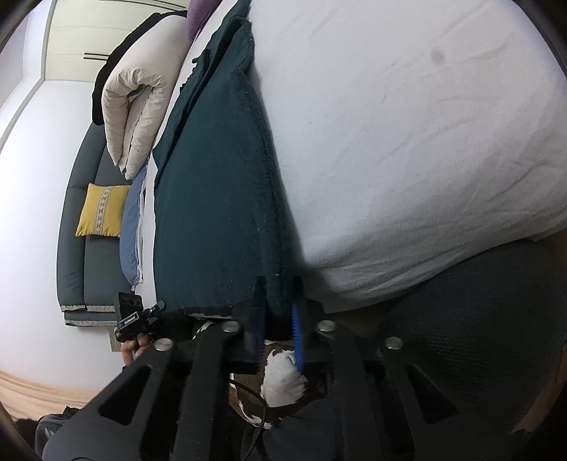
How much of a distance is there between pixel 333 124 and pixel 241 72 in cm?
13.9

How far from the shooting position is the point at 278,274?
0.360ft

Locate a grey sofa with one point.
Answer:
(76, 220)

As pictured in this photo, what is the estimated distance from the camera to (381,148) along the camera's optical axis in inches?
3.13

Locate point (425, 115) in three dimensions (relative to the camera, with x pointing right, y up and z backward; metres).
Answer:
(0.056, 0.044, -0.061)

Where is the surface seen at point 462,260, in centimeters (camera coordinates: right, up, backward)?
(9.1, -1.4, -7.8)

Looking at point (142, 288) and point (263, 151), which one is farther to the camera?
point (142, 288)

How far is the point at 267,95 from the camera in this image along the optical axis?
5.85 inches

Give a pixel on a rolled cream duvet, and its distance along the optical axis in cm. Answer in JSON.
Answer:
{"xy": [138, 106], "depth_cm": 88.1}

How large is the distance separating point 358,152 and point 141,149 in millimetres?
1466

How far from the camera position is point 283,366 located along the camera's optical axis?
0.632ft

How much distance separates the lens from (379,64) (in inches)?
2.86

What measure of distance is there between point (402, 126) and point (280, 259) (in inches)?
3.39

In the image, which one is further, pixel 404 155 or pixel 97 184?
pixel 97 184

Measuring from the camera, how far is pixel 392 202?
8.0 cm

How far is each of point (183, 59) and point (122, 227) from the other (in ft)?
3.943

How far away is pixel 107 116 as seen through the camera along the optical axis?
83.7 cm

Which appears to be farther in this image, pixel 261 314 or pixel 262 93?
pixel 262 93

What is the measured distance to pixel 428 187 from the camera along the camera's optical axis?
0.219ft

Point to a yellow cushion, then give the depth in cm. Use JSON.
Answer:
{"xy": [101, 209], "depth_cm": 136.7}
